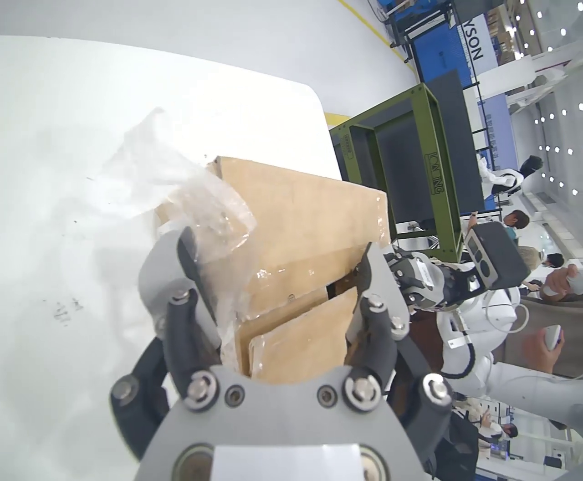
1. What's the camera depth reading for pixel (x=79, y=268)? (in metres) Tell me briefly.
Somewhere near 0.21 m.
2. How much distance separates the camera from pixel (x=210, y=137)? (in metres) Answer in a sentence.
The depth is 0.32 m.
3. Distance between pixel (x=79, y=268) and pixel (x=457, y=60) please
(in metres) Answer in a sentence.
The distance is about 5.99 m.
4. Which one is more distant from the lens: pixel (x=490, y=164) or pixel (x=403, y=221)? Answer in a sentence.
I think pixel (x=490, y=164).
